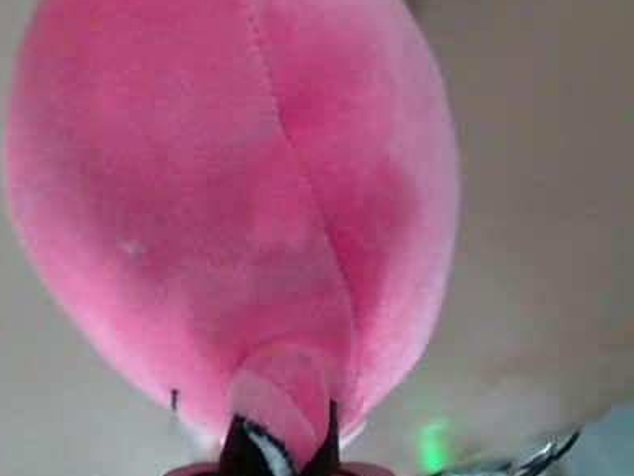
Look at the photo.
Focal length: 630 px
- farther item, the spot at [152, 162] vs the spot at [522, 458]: the spot at [522, 458]
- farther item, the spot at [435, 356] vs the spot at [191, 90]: the spot at [435, 356]
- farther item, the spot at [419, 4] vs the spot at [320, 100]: the spot at [419, 4]
